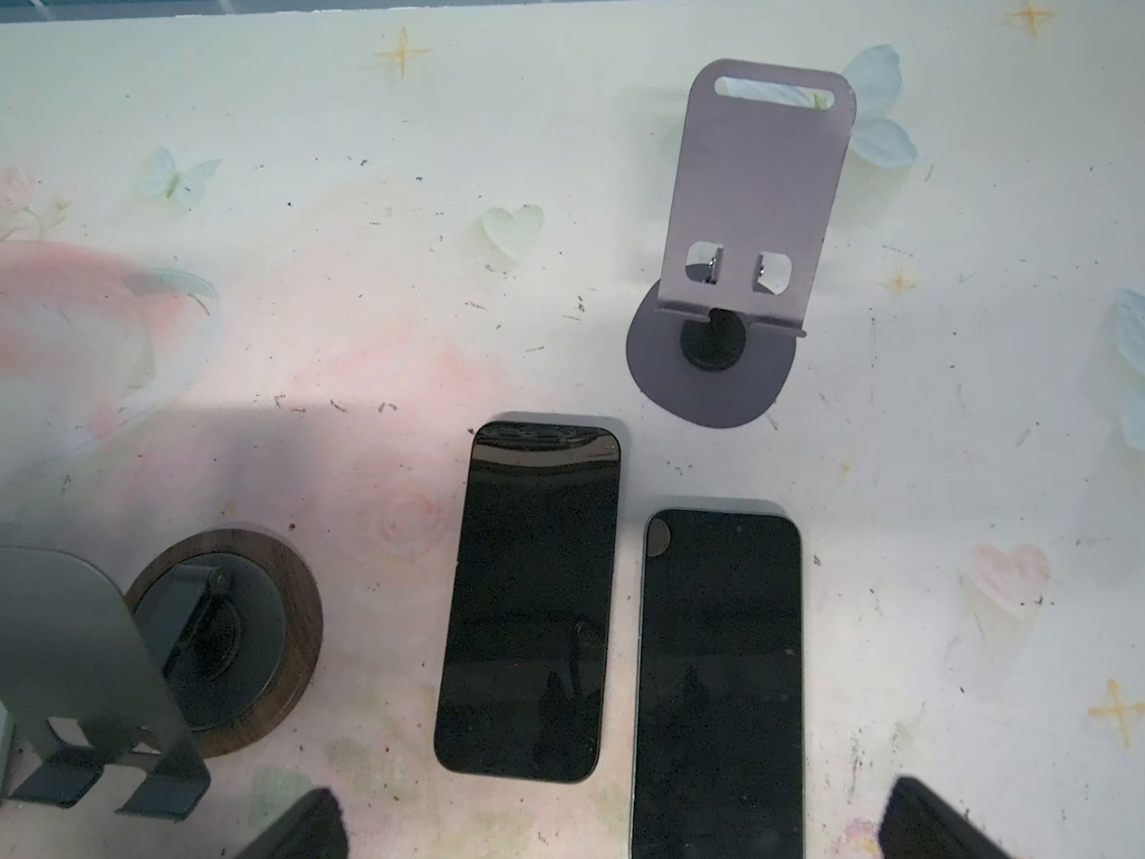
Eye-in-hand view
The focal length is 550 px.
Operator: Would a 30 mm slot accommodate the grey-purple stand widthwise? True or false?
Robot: false
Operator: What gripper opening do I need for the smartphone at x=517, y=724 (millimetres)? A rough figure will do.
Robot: about 72 mm
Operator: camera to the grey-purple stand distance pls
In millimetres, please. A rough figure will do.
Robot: about 282 mm
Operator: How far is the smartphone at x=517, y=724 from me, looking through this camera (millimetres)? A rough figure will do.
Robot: about 240 mm
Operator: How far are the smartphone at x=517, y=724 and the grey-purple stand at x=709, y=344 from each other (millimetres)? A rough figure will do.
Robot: about 192 mm
